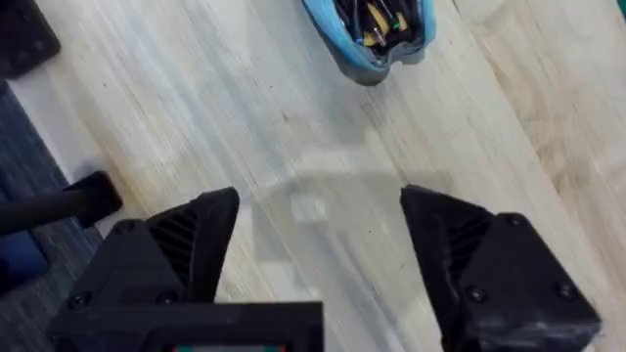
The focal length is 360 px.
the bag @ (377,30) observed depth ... 0.329 metres.
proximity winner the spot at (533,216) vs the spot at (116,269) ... The spot at (116,269).
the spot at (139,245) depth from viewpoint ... 0.132 metres.
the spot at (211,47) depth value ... 0.374 metres.
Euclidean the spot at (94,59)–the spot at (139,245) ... 0.331 metres.
